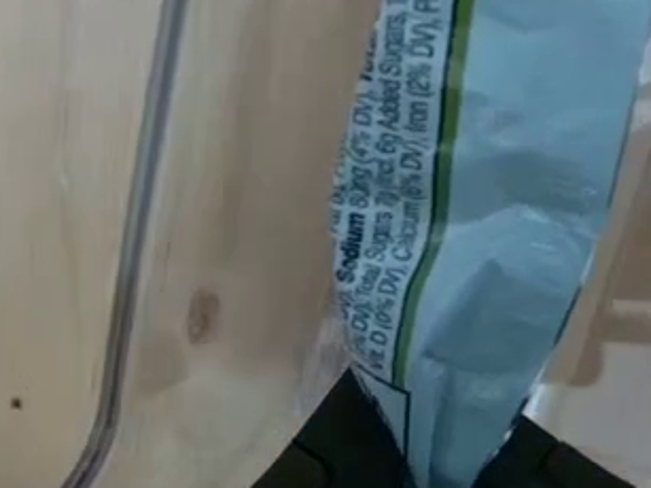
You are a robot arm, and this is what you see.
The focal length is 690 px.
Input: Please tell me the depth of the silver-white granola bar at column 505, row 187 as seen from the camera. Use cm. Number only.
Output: 7.9
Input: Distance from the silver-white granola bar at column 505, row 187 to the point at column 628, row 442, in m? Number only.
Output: 0.104
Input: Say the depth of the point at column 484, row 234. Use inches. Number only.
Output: 3.1
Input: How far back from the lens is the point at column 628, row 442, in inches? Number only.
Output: 6.1
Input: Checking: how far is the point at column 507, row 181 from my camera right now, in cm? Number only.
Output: 7.9
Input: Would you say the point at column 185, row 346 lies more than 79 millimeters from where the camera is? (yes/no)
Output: yes
